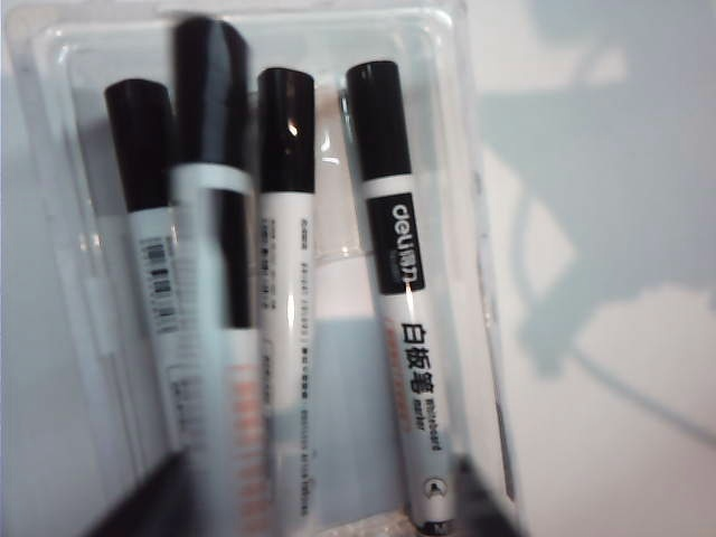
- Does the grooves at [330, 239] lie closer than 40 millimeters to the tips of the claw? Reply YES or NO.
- NO
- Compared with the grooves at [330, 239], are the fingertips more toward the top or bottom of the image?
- bottom
